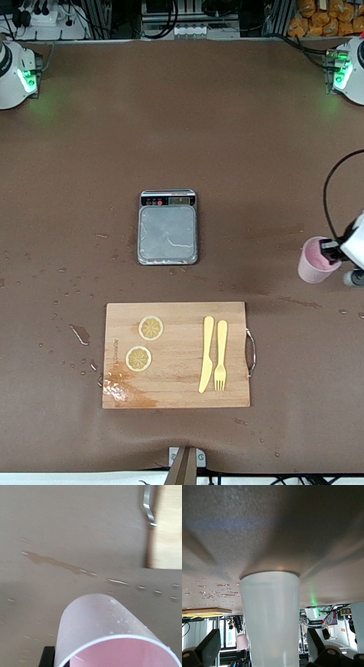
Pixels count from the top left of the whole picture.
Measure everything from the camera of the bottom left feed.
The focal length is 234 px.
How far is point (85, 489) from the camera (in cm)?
32.9
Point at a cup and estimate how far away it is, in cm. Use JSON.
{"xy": [108, 632], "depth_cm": 12.1}
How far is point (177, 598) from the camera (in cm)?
37.8
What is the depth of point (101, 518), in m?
0.339
